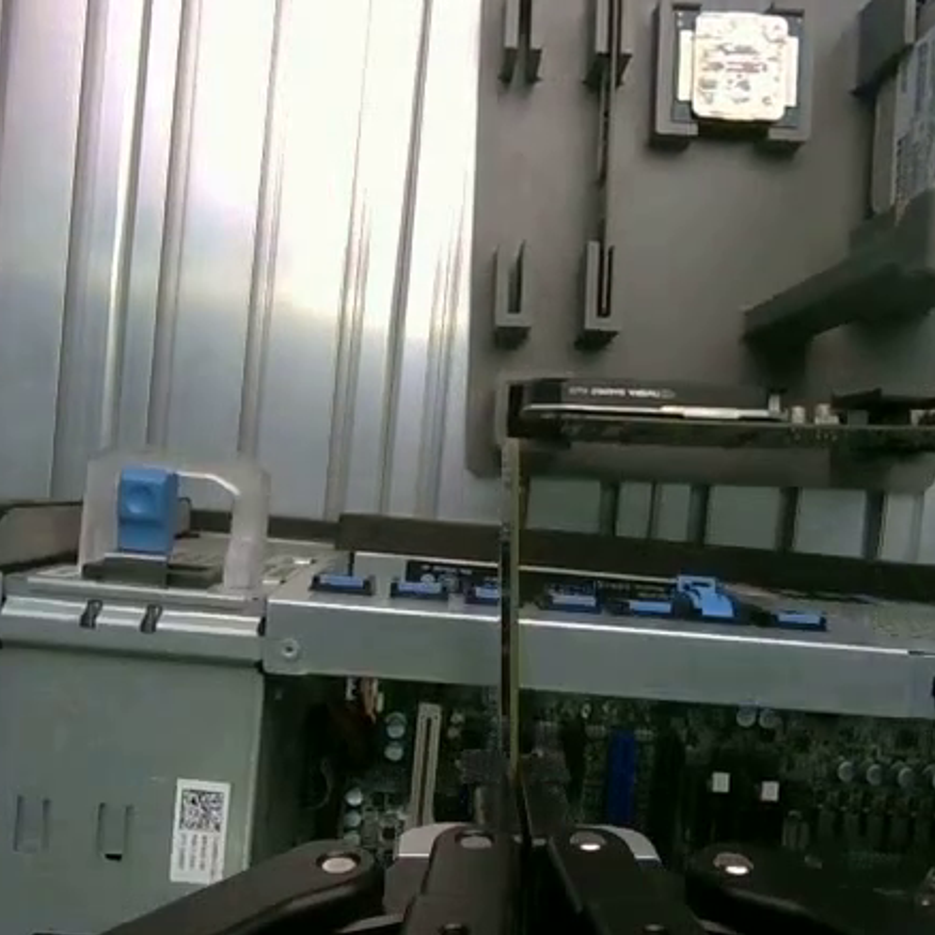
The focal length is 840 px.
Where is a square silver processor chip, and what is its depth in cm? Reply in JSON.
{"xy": [746, 54], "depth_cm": 34.4}
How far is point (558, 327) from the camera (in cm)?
35.6
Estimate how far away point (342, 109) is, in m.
0.36
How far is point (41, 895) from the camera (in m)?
0.20
